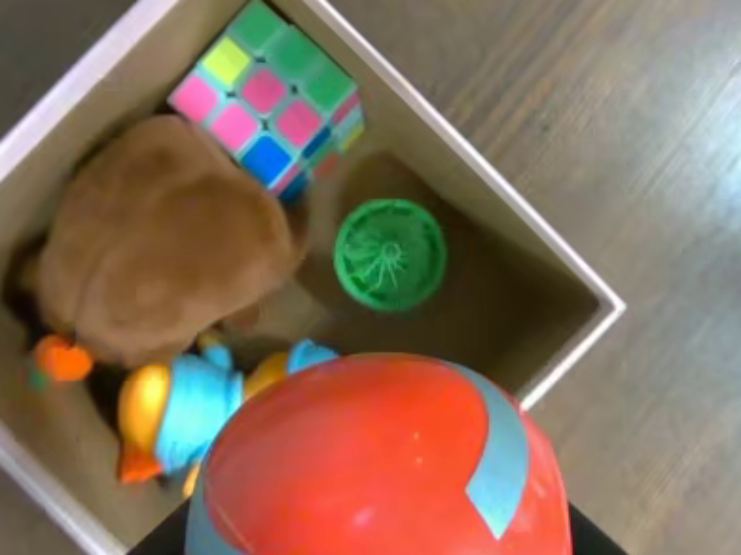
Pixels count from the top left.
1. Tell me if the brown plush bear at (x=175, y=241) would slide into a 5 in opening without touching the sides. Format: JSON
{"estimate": true}
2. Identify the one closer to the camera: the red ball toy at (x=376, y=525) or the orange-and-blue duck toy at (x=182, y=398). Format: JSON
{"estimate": "red ball toy"}
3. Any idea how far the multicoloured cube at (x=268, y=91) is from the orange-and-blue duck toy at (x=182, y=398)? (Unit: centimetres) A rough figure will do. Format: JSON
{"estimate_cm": 13}
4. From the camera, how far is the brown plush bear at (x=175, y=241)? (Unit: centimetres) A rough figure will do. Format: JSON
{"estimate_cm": 23}
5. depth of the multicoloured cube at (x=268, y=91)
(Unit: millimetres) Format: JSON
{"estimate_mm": 248}
